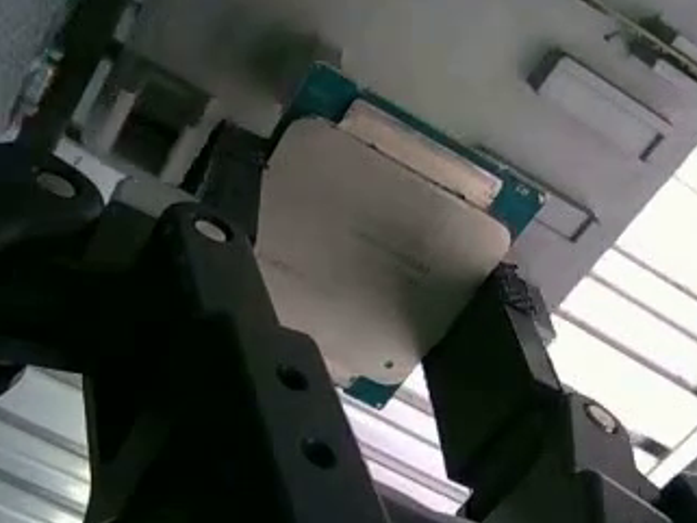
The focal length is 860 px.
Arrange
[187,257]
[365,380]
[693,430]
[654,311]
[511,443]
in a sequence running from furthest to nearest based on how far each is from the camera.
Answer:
1. [693,430]
2. [654,311]
3. [365,380]
4. [511,443]
5. [187,257]

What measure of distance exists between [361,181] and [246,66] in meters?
0.203

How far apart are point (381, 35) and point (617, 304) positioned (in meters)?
0.165

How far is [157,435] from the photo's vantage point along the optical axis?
3.71 inches

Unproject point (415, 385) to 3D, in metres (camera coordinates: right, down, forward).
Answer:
(0.032, 0.059, 0.412)

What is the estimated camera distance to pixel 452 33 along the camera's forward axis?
1.070 feet

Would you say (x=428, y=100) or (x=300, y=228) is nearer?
(x=300, y=228)

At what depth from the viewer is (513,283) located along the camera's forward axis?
0.499 feet

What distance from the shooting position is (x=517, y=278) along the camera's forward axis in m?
0.155

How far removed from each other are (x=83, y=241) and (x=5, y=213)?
0.012 meters

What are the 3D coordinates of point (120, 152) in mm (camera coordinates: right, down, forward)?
(-83, -40, 311)

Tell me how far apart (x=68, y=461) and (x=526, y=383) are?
352mm

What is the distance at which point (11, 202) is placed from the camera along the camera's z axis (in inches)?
3.86

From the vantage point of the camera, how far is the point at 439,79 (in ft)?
1.099

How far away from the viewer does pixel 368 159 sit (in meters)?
0.141

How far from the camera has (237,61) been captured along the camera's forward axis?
330mm

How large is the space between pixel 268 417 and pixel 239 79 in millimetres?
270

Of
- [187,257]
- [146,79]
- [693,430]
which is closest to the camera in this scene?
[187,257]

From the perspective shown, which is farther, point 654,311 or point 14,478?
point 14,478

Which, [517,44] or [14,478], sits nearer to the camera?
[517,44]

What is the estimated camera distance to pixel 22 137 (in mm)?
331

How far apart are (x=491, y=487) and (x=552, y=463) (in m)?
0.014

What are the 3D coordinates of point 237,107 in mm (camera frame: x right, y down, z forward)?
(-44, -61, 339)
